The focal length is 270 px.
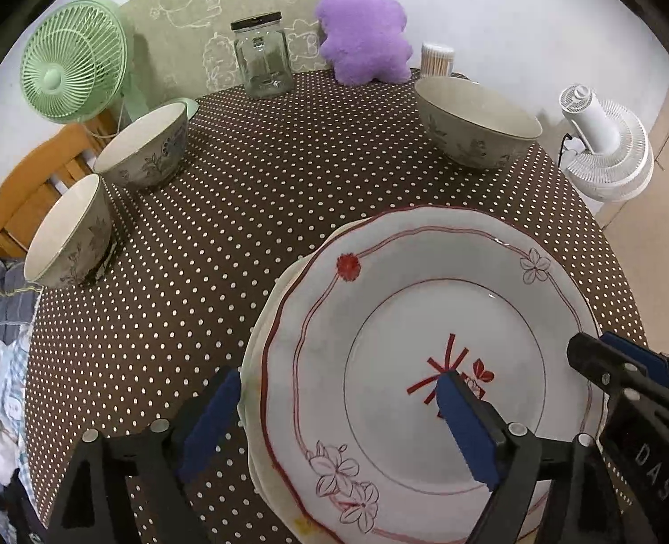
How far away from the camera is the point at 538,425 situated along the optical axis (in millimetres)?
98

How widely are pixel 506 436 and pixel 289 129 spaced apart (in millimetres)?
332

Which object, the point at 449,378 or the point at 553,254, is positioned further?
the point at 553,254

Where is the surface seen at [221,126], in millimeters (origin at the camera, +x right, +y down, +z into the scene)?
(-153, -202, 316)

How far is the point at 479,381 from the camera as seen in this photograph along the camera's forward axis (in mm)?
117

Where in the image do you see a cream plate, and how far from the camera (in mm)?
[256,362], 105 mm

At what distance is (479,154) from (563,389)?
0.18 m

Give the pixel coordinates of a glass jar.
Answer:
[263, 55]

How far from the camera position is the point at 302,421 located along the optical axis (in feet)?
0.31

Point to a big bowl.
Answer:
(476, 121)

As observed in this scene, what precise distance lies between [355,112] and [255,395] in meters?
0.33

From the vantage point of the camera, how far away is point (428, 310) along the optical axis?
13.5 centimetres

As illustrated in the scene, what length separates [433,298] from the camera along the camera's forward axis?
13.7 centimetres

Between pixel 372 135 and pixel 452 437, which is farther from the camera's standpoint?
pixel 372 135

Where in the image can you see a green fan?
(74,68)

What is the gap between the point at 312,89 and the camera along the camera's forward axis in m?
0.35

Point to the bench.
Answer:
[24,178]

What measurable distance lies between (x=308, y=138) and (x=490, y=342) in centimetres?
26.0

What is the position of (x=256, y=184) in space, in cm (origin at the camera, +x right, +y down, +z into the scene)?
(-7.2, -8.2, 24.0)

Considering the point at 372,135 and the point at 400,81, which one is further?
the point at 400,81

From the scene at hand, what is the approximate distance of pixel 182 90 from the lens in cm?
38.8

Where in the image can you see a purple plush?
(366, 33)

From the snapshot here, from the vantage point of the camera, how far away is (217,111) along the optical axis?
1.151 feet
